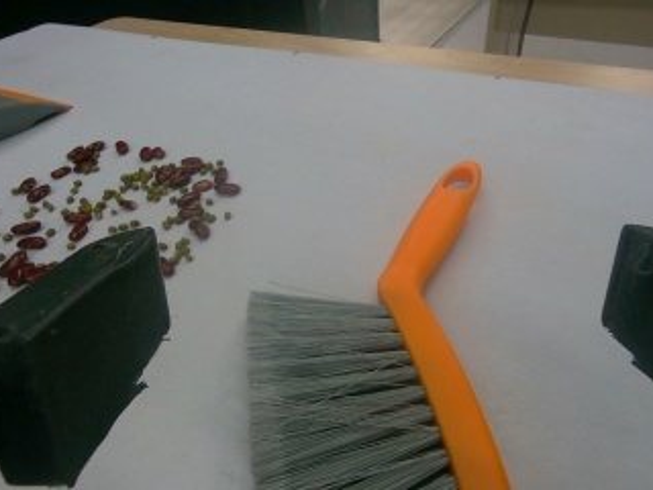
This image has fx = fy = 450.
The camera sees pixel (537, 27) at a depth of 51 inches.
The distance separating pixel (460, 25) and pixel (260, 274) is roughly 101 inches.
The difference in camera distance, pixel (643, 221) minus pixel (645, 413), is 3 inches.
The camera's distance to pixel (260, 274) comes out to 9 inches.
